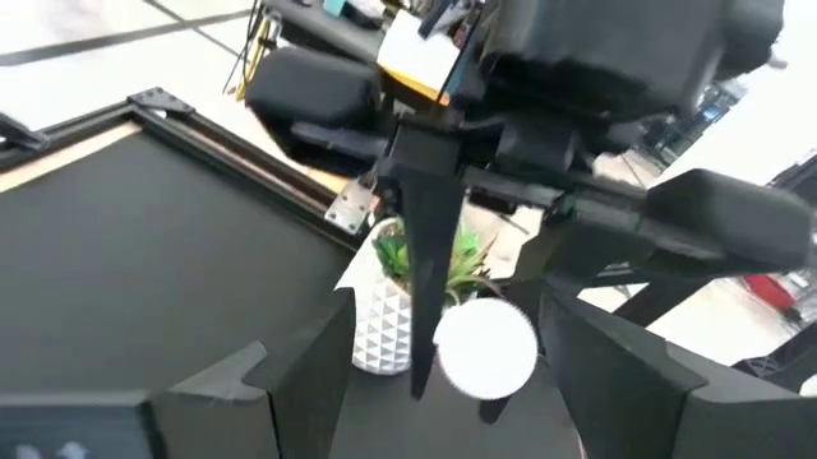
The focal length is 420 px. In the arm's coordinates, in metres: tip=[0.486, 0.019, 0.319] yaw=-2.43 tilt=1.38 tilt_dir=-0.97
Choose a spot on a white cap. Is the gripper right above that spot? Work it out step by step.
White cap: pixel (487, 333)
Where the gripper would land: (443, 313)
Error right in the image: about 0.012 m
Error up in the image: about -0.004 m
Image right, in the arm's axes = (cos(yaw), sin(yaw)) = (cos(-2.43), sin(-2.43)) = (-0.757, -0.653)
Image up, in the arm's axes = (-sin(yaw), cos(yaw)) = (0.653, -0.757)
Move = error right * image right + error up * image up = 0.012 * (-0.757, -0.653) + (-0.004) * (0.653, -0.757) = (-0.012, -0.005) m
Target = tip + move = (0.486, 0.019) + (-0.012, -0.005) = (0.474, 0.014) m
Length of the move = sqrt((-0.012)^2 + (-0.005)^2) = 0.013 m
Lined up (within 0.02 m)? 0.013 < 0.02, so yes
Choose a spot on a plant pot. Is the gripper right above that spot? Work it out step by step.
Plant pot: pixel (381, 355)
Where the gripper would land: (443, 313)
Error right in the image: about 0.096 m (as if seen from straight overhead; perspective puts the point's pixel left of the landing spot)
Error up in the image: about 0.209 m (as if seen from straight overhead; perspective puts the point's pixel below the landing spot)
Image right, in the arm's axes = (cos(yaw), sin(yaw)) = (cos(-2.43), sin(-2.43)) = (-0.757, -0.653)
Image up, in the arm's axes = (-sin(yaw), cos(yaw)) = (0.653, -0.757)
Move = error right * image right + error up * image up = 0.096 * (-0.757, -0.653) + 0.209 * (0.653, -0.757) = (0.064, -0.221) m
Target = tip + move = (0.486, 0.019) + (0.064, -0.221) = (0.550, -0.202) m
Length of the move = sqrt(0.064^2 + (-0.221)^2) = 0.230 m
Lined up (within 0.02 m)? 0.230 >= 0.02, so no
